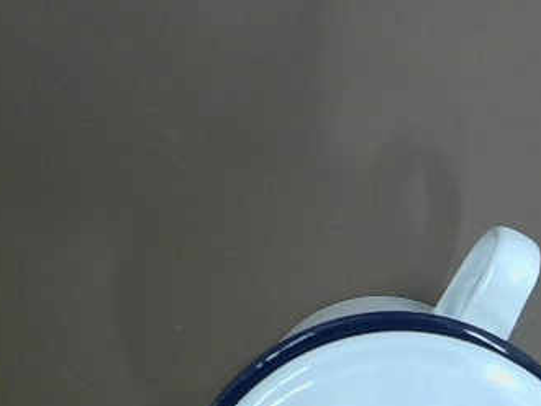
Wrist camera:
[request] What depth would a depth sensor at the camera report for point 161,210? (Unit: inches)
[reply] 11.4
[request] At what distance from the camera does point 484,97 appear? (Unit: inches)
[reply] 10.9
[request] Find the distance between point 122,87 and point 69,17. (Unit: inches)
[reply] 1.3
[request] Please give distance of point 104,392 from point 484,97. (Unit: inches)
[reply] 7.0
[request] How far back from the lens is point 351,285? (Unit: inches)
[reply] 11.1
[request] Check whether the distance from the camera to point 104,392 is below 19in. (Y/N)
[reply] Y.
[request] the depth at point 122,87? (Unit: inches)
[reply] 11.5
